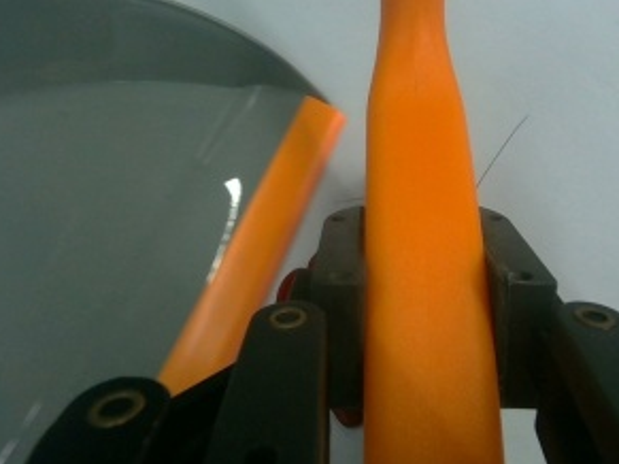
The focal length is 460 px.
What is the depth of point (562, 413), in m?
0.069
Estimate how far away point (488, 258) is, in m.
0.085
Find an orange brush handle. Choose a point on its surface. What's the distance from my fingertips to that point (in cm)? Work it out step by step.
Where the fingertips would meet: at (408, 245), depth ≈ 11.2 cm
Orange brush handle: at (432, 405), depth ≈ 7.3 cm
Ahead = object depth - fingertip depth = 7.3 - 11.2 = -3.9 cm
Right of the fingertips ≈ 0.1 cm
Down from the fingertips ≈ 2.3 cm
Distance = √(ahead² + right² + down²) = √((-3.9)² + 0.1² + 2.3²) = 4.5 cm
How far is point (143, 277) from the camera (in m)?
0.147
